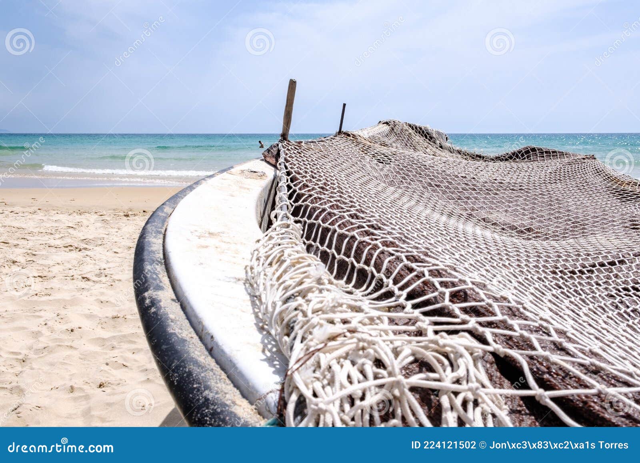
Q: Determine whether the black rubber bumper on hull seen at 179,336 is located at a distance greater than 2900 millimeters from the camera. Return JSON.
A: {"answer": false}
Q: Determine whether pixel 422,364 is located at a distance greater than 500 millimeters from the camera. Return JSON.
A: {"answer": true}
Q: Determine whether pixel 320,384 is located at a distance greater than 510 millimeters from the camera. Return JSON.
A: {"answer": true}
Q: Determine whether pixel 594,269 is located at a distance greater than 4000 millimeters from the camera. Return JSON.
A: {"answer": false}
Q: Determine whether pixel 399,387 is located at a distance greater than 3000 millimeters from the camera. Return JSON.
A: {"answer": false}
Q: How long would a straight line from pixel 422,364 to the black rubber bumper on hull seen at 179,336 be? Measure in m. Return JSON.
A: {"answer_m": 0.702}
